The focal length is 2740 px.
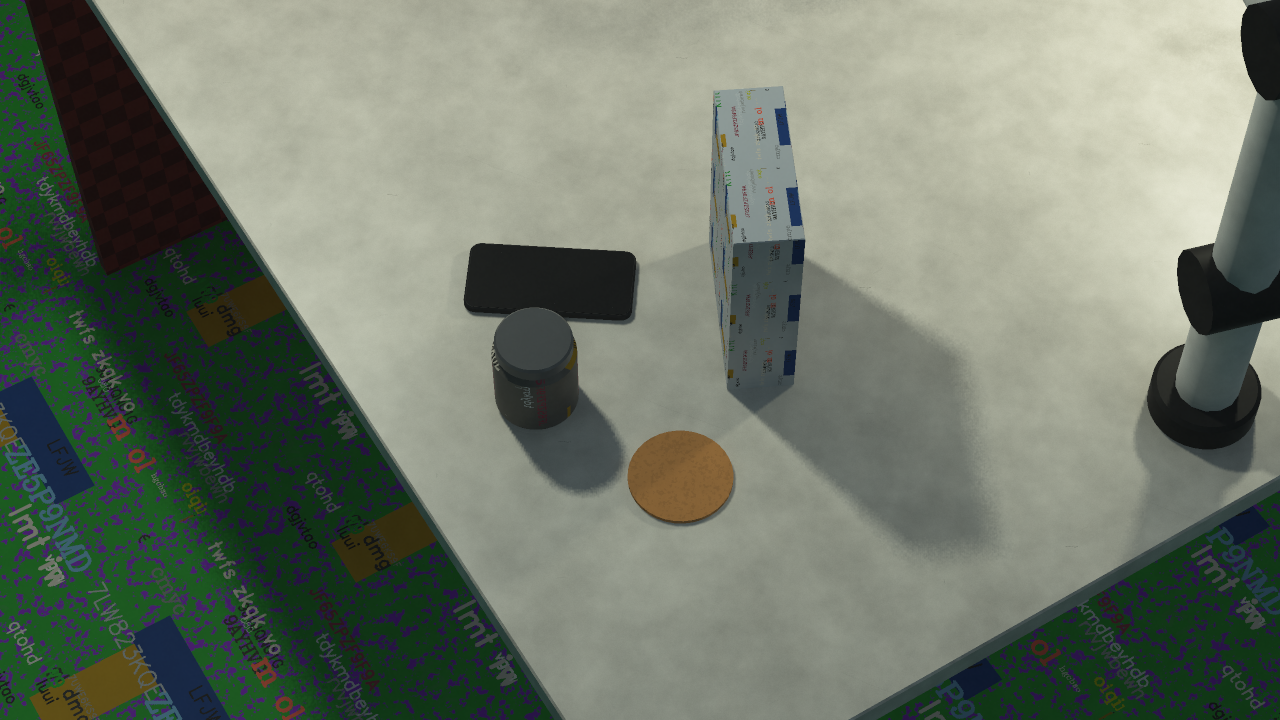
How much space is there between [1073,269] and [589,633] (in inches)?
23.11

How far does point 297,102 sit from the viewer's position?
2660 mm

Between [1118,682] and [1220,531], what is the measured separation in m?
0.244

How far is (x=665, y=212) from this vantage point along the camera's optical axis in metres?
2.585

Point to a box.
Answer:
(755, 237)

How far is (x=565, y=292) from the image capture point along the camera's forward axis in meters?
2.525

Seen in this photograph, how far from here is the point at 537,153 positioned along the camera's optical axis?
262.5 centimetres

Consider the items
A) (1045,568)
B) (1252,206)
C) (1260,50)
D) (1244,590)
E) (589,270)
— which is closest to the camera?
(1260,50)

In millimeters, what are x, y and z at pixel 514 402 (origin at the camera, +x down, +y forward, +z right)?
(38, 2416, -111)

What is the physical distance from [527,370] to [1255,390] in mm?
647

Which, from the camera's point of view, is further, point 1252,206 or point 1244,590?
point 1244,590

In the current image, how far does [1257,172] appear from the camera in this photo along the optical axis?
84.48 inches

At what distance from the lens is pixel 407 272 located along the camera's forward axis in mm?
2548

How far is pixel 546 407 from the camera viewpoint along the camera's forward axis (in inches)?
95.15

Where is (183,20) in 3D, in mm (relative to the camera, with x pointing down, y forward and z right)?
(-337, 2718, -453)

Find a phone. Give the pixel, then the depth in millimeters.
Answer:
[550,281], 2532 millimeters

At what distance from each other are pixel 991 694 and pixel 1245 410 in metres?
0.806

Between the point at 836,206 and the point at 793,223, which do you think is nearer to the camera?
the point at 793,223

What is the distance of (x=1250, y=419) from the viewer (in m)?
2.420
